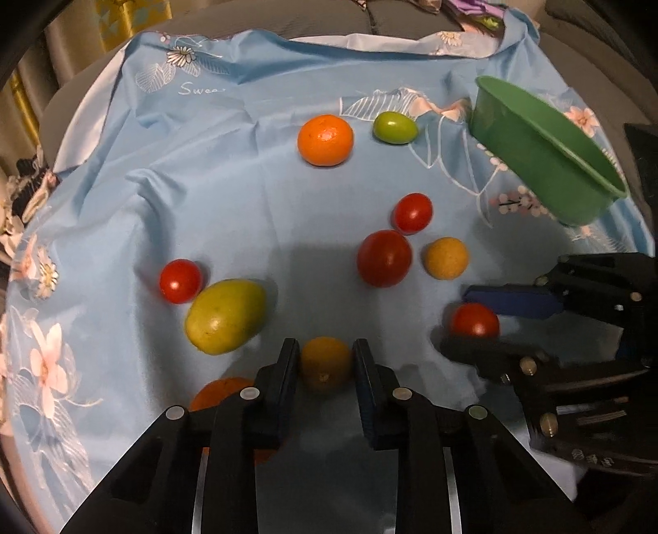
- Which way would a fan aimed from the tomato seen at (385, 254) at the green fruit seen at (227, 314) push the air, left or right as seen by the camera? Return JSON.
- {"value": "left"}
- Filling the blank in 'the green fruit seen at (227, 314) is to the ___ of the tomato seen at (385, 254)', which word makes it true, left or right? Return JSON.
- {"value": "left"}
